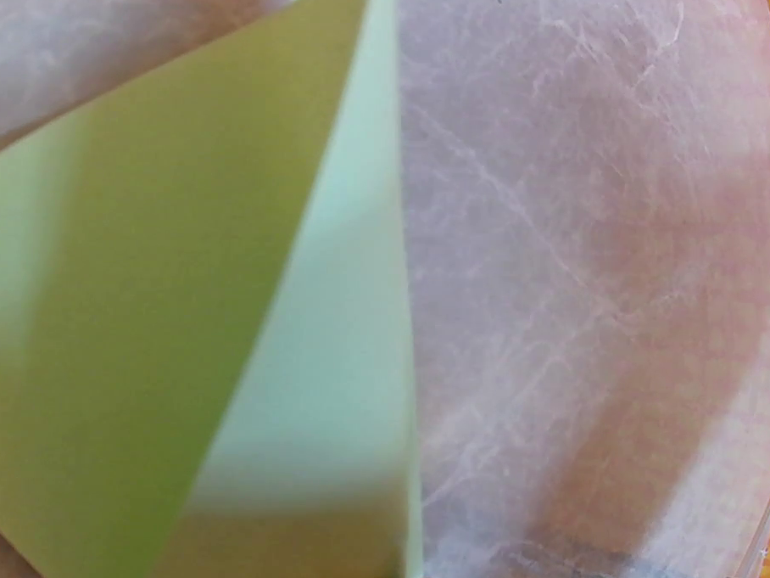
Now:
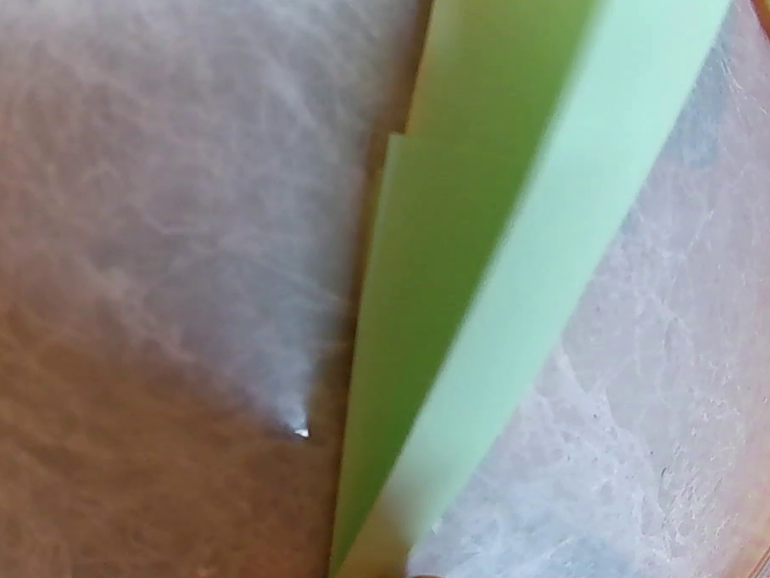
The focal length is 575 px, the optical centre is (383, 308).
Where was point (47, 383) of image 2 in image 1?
out of view
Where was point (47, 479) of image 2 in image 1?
out of view
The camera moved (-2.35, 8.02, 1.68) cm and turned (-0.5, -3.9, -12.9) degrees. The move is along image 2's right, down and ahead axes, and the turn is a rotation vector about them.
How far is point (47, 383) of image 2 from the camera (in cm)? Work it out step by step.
Same point in image 1: out of view, so can't triangulate
Estimated depth ~ 5.2 cm
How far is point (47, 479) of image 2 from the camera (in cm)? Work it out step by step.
Same point in image 1: out of view, so can't triangulate
Estimated depth ~ 5.3 cm
